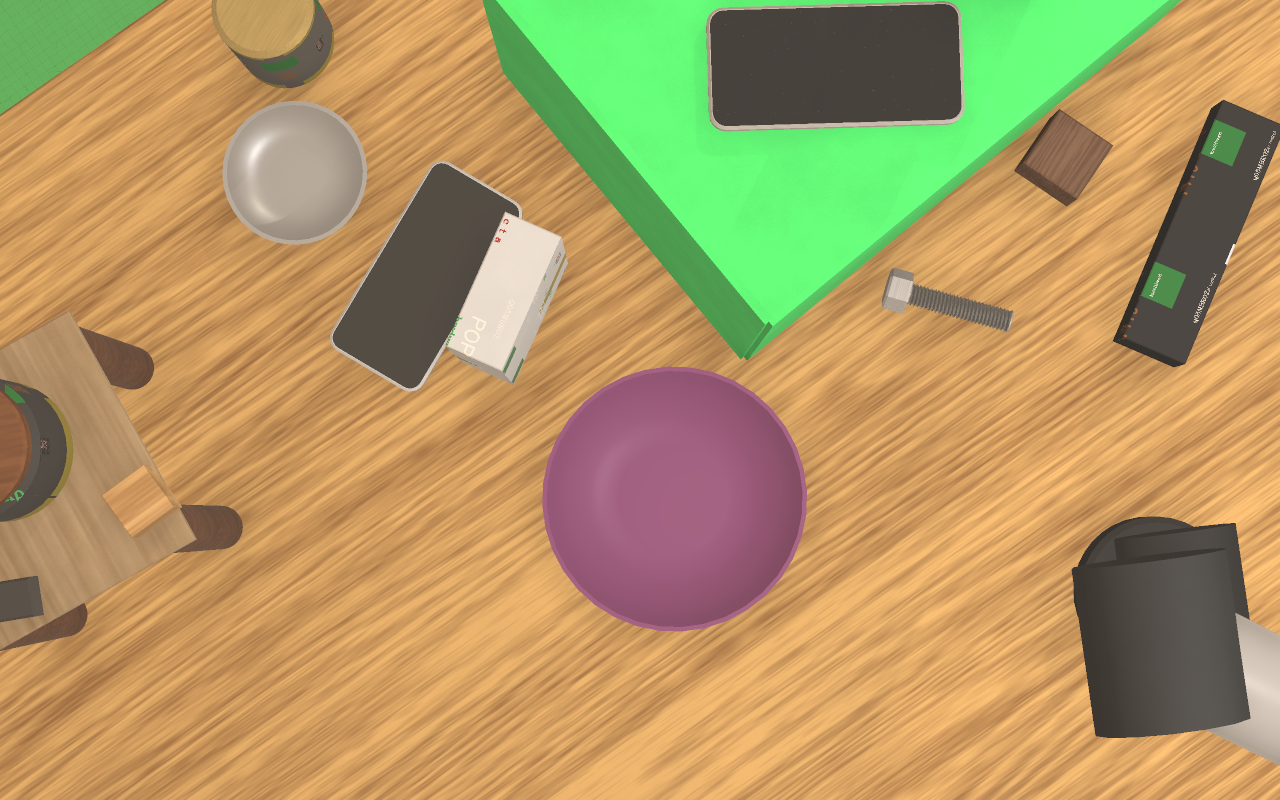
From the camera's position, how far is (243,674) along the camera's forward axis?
5.710 ft

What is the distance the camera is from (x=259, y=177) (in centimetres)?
175.2

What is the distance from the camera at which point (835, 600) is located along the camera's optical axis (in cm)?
174.4

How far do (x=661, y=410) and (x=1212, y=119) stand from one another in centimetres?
42.3

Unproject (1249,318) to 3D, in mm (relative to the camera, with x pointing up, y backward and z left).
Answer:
(56, -1754, -419)

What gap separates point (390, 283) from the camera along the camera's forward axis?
1745 millimetres

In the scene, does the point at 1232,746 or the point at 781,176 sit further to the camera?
the point at 1232,746

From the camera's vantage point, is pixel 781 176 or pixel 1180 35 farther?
pixel 1180 35

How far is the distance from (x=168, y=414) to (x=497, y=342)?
11.44 inches

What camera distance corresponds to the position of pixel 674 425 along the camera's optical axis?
174.4 cm

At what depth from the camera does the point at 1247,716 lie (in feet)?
4.14

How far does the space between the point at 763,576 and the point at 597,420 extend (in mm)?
154

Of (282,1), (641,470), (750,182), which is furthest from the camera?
(641,470)

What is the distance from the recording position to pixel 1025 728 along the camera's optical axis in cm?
174.1

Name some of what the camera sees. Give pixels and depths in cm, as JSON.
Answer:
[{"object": "phone", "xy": [835, 66], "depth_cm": 143.4}, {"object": "box", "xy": [1198, 234], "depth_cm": 171.8}]

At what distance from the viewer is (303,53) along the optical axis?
167.2 cm

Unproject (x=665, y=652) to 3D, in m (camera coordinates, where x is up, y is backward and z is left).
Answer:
(-0.172, -1.742, -0.017)

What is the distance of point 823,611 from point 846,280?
0.23 meters
